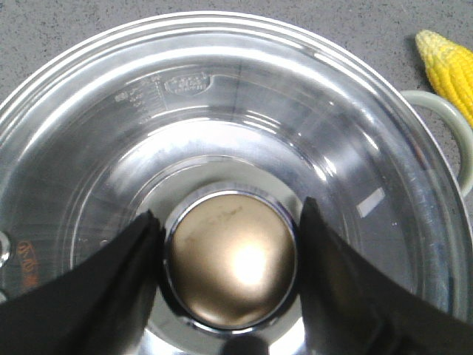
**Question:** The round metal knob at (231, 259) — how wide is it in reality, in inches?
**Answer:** Somewhere near 1.6 in.

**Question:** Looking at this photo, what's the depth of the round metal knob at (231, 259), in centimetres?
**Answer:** That's 10.5 cm.

